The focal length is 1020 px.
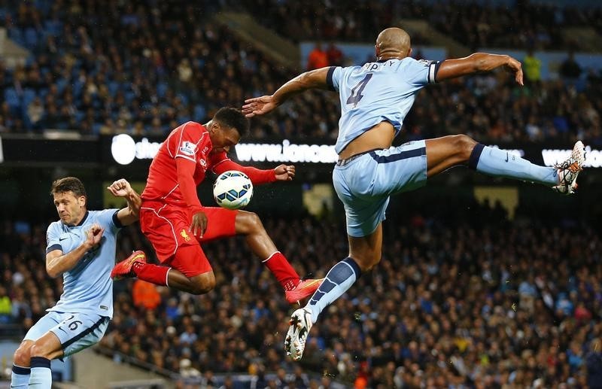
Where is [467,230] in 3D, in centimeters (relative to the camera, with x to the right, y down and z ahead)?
(422, 91, 2591)

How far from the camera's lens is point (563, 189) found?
824 centimetres

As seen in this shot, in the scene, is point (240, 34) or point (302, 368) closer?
point (302, 368)

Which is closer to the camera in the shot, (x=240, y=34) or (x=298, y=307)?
(x=298, y=307)

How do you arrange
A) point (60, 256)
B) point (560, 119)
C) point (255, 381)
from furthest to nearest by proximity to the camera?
point (560, 119), point (255, 381), point (60, 256)

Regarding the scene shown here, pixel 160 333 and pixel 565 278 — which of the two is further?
pixel 565 278

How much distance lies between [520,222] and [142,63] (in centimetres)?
1117

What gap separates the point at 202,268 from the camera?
10.1m

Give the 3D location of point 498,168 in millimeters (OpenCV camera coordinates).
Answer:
(1597, -213, 8281)

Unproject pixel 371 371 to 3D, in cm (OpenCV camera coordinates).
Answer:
(131, 330, 1909)

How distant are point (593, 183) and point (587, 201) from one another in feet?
1.82

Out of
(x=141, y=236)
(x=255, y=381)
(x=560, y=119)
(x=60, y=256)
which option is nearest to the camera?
(x=60, y=256)

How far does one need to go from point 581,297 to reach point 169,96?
10306 millimetres

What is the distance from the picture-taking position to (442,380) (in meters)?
18.8

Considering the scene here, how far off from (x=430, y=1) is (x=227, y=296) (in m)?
14.1

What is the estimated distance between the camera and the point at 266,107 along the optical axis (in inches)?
364

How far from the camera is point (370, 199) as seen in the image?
8.53 meters

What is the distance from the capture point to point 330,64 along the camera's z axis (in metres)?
25.7

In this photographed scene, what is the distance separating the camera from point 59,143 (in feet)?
67.5

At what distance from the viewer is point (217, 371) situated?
704 inches

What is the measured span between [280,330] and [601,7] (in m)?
18.2

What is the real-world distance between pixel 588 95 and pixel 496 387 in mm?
10914

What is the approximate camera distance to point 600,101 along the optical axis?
26.9 meters
